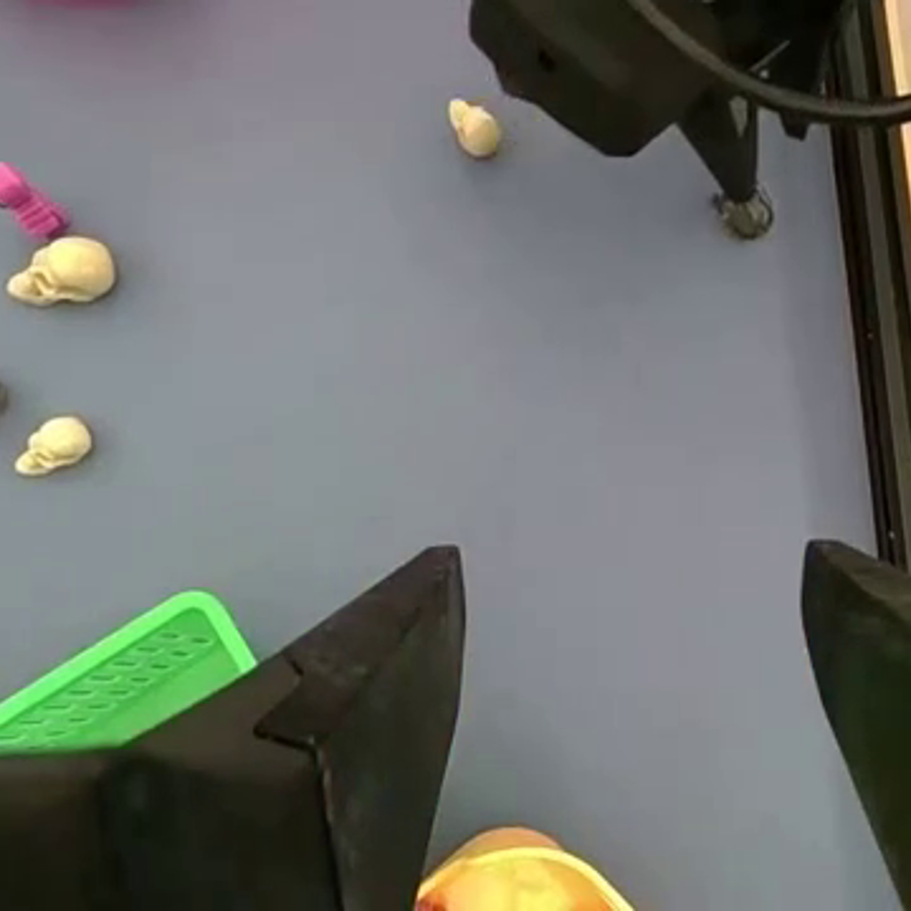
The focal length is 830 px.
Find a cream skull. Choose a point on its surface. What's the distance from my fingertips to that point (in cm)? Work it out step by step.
Where the fingertips would meet: at (632, 591), depth ≈ 10.9 cm
Cream skull: at (69, 274), depth ≈ 27.1 cm
Forward = object depth - fingertip depth = 27.1 - 10.9 = 16.2 cm
Right of the fingertips ≈ -17.0 cm
Down from the fingertips ≈ -7.7 cm
Total distance = sqrt(forward^2 + right^2 + down^2) = sqrt(16.2^2 + (-17.0)^2 + (-7.7)^2) = 24.7 cm
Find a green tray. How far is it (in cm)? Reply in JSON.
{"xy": [148, 671], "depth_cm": 24.5}
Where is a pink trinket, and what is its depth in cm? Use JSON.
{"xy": [41, 216], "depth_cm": 27.6}
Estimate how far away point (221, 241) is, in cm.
29.7
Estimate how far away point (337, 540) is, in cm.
28.5
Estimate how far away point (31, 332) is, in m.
0.283
